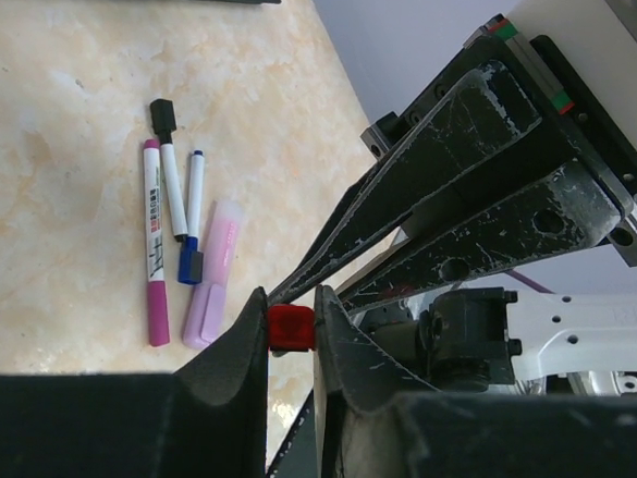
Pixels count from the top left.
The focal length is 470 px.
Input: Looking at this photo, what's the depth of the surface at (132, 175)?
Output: Approximately 31.4 cm
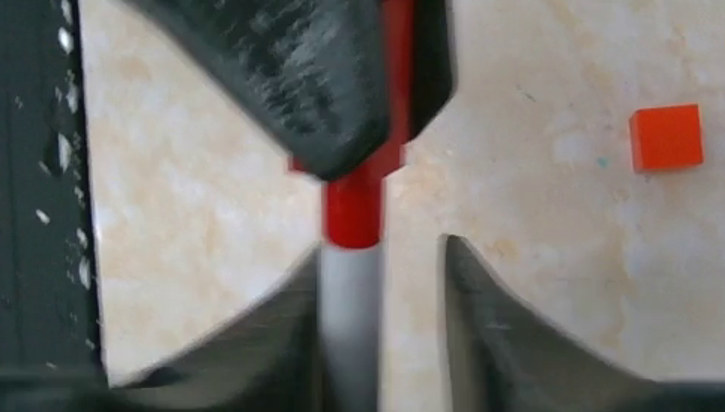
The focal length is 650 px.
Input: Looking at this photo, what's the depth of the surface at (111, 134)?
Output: Approximately 35.0 cm
